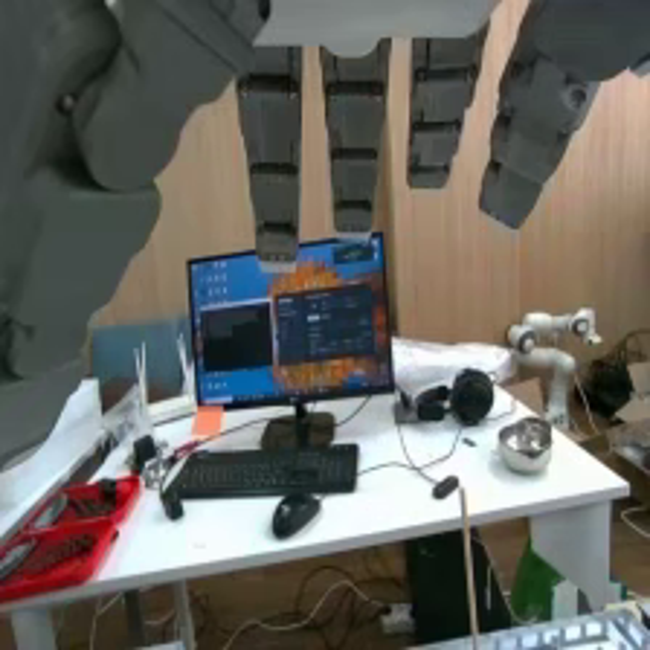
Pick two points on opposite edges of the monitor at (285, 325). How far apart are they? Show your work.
Physical span ≈ 54.5 cm
Edges: (192, 335), (388, 315)
Apparent span = sqrt((388 - 192)^2 + (335 - 315)^2) = 197 px
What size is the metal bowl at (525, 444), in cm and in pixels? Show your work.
Physical span ≈ 10.8 cm
Edges: (525, 419), (525, 471)
Apparent span = 471 - 419 = 52 px
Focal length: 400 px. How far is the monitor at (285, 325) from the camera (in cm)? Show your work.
Distance = focal length * physical span / apparent span = 400 * 54.5 / 197 = 110.7 cm
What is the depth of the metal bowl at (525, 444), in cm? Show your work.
Distance = focal length * physical span / apparent span = 400 * 10.8 / 52 = 83.1 cm
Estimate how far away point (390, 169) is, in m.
2.580
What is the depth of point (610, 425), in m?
2.564
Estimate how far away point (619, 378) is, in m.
2.698
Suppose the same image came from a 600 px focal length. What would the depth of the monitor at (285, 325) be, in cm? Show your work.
Distance = focal length * physical span / apparent span = 600 * 54.5 / 197 = 166.0 cm
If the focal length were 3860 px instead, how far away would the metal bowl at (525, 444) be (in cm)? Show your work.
Distance = focal length * physical span / apparent span = 3860 * 10.8 / 52 = 801.7 cm
